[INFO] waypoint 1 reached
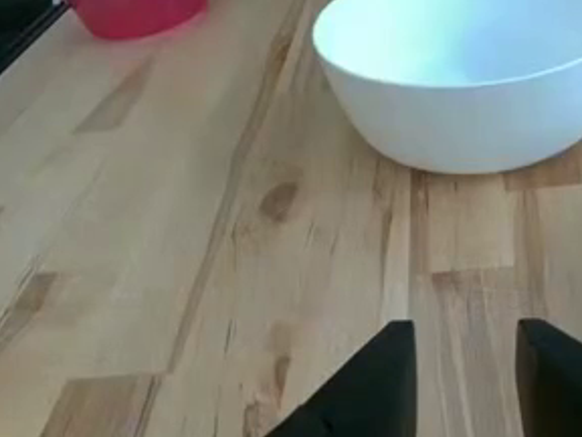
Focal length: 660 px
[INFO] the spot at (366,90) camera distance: 293 mm
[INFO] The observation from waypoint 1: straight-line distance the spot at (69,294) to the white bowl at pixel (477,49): 261 mm
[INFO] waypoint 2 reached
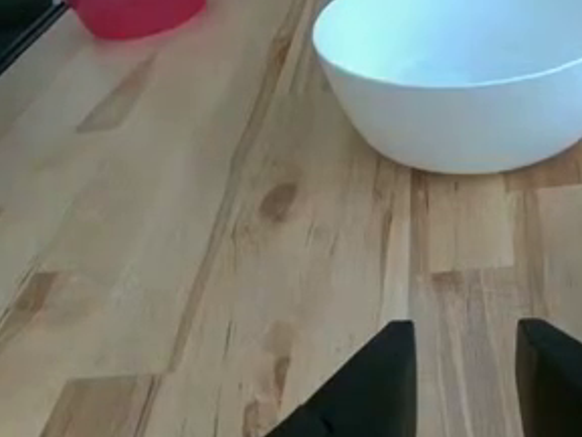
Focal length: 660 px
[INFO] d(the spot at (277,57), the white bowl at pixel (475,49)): 149 mm
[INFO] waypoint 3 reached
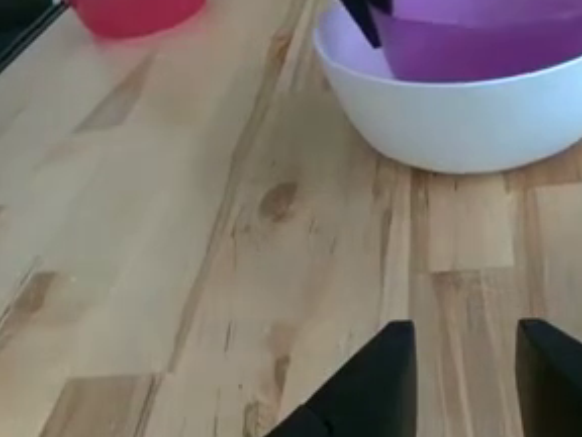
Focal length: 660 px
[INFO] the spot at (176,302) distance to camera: 297 mm
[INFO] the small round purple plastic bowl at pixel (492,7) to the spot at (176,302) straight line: 247 mm
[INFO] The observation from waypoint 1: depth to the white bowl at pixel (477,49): 386 mm
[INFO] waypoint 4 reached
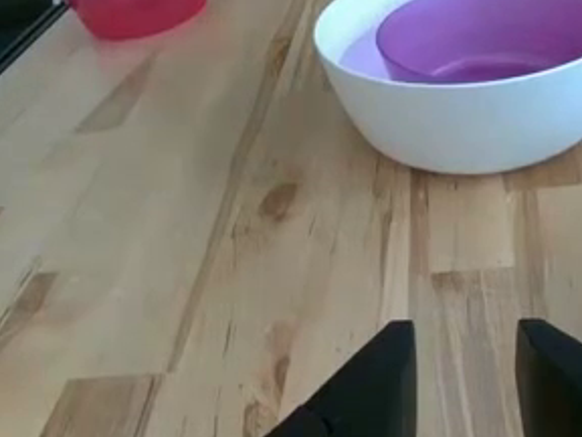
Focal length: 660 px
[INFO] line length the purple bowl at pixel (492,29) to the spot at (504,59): 20 mm
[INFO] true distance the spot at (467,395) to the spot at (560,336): 138 mm
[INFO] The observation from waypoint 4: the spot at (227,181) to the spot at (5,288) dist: 117 mm
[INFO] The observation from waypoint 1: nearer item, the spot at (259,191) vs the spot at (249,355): the spot at (249,355)
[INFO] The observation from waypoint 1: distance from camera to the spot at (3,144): 457 mm
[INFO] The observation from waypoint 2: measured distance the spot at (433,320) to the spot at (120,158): 231 mm
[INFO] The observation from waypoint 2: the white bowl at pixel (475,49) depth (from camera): 387 mm
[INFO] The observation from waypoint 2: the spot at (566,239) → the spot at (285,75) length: 242 mm
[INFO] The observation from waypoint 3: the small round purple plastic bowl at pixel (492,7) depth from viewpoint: 378 mm
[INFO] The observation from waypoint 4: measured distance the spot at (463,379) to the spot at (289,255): 106 mm
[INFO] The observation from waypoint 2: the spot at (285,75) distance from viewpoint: 448 mm
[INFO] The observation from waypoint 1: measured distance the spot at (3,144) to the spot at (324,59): 249 mm
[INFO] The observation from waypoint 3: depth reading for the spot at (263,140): 387 mm
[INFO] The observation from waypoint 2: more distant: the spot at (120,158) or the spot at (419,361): the spot at (120,158)
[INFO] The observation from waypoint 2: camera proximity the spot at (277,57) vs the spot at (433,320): the spot at (433,320)
